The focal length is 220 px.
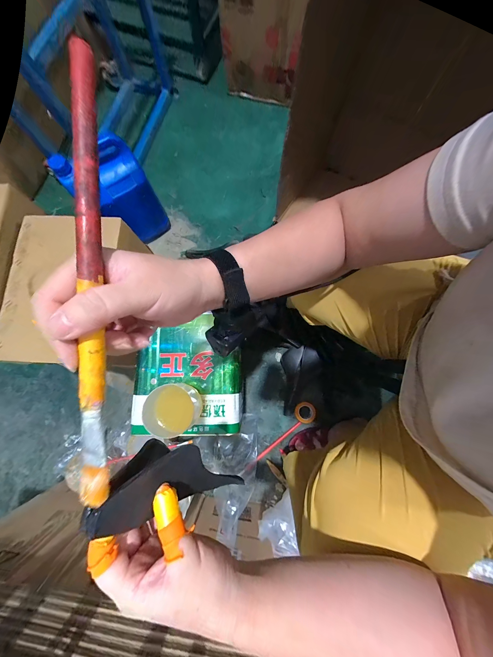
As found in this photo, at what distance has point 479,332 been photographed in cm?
18.3

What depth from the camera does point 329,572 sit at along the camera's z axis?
0.21 metres

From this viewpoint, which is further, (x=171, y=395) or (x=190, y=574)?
(x=171, y=395)

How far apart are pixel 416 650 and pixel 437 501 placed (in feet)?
0.50

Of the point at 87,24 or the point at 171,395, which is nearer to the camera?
the point at 171,395

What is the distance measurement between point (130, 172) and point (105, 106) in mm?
742

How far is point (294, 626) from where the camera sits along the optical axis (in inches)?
7.10

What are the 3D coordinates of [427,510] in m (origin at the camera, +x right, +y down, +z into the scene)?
(0.224, 0.225, 0.268)

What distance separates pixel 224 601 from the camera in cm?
17.8

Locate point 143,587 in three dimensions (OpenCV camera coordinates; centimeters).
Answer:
(-8.2, 20.7, 17.3)

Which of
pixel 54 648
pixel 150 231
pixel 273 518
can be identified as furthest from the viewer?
pixel 150 231

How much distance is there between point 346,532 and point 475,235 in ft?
1.12

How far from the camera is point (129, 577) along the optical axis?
0.17m

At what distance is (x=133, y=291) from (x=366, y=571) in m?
0.34

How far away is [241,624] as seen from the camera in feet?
0.58

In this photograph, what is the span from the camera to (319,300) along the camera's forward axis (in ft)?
1.22

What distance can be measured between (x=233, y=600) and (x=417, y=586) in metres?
0.18

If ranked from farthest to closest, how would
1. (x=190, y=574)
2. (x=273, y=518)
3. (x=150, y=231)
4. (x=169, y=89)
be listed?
(x=169, y=89) → (x=150, y=231) → (x=273, y=518) → (x=190, y=574)

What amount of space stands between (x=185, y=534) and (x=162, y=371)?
0.32 m

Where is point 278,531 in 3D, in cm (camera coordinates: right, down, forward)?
(6.6, 41.6, 44.4)

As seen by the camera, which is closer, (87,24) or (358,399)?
(358,399)

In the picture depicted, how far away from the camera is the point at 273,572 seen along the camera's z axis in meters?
0.21

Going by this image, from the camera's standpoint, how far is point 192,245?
2.616 feet
